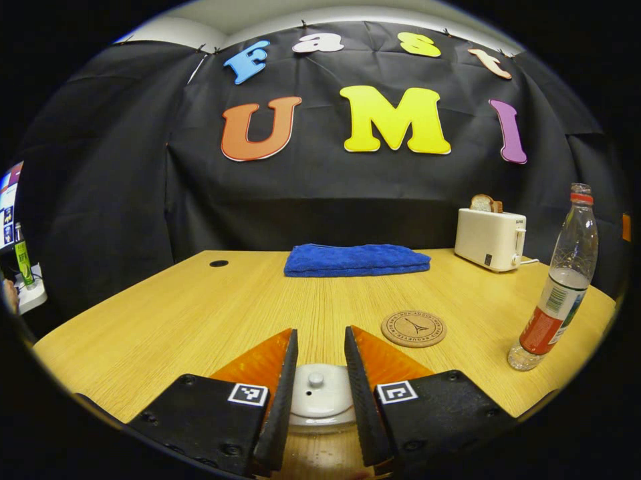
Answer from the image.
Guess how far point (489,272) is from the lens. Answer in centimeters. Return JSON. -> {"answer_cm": 38.4}
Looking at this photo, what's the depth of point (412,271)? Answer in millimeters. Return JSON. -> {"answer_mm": 434}
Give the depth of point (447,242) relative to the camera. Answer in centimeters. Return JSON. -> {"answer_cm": 58.5}
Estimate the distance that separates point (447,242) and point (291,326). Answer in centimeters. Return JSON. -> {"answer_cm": 55.7}
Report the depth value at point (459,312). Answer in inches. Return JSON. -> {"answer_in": 9.8}
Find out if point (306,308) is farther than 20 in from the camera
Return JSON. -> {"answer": false}
